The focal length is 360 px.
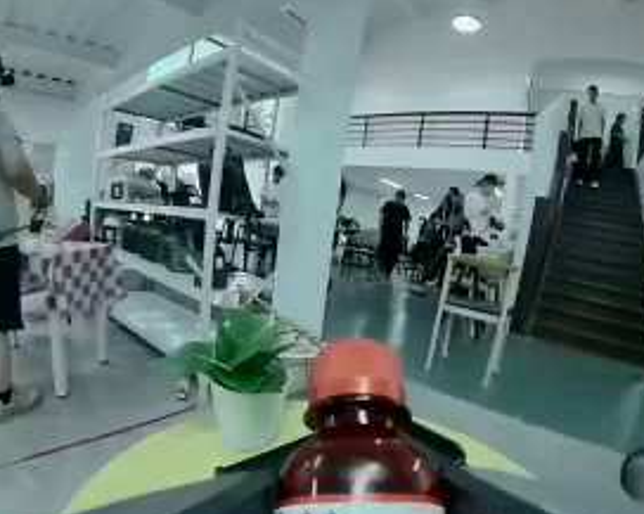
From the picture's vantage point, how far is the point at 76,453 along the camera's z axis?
1.20 m

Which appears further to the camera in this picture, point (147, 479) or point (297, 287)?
point (297, 287)

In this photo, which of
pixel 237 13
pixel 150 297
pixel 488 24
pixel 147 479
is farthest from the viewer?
pixel 488 24

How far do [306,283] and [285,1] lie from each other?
194.8 cm

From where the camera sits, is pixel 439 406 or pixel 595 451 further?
pixel 439 406

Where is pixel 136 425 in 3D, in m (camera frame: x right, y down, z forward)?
(-0.883, 0.771, 1.475)

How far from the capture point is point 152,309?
2.70 m

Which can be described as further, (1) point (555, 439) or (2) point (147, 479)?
(1) point (555, 439)

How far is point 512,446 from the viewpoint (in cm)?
136.3

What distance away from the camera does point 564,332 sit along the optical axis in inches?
105.62

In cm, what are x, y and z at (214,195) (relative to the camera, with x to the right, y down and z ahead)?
(-51.5, -29.8, 168.5)

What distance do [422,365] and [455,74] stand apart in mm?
6147

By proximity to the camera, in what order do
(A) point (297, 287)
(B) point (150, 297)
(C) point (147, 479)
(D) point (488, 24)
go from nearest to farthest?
1. (C) point (147, 479)
2. (A) point (297, 287)
3. (B) point (150, 297)
4. (D) point (488, 24)

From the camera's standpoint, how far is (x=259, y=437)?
1.409 ft

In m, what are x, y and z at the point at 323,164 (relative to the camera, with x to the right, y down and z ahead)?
(0.004, -0.503, 1.925)

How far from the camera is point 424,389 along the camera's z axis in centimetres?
164.8

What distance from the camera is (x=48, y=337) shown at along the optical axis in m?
2.22

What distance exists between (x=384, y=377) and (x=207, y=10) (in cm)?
342.1

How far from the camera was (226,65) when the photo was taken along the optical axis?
1.78m

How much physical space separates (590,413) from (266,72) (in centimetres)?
252.0

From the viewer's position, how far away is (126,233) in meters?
2.64

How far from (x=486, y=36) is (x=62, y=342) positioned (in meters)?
7.36

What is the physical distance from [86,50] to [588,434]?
551.7cm
